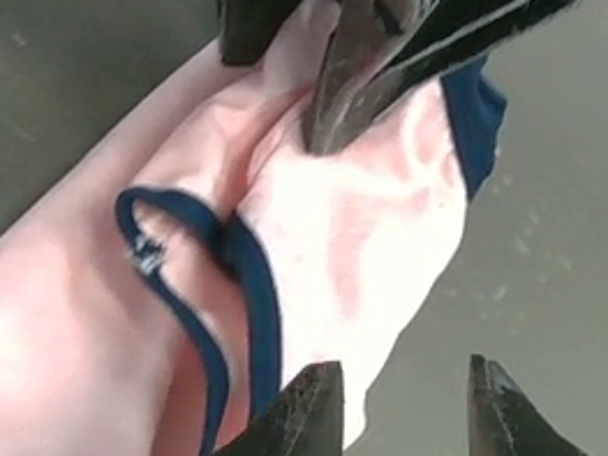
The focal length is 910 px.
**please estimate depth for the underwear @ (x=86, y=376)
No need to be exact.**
20 cm.

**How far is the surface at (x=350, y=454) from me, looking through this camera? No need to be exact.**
23 cm.

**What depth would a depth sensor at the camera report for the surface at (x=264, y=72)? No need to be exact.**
23 cm.

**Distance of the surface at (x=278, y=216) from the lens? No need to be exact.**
21 cm.

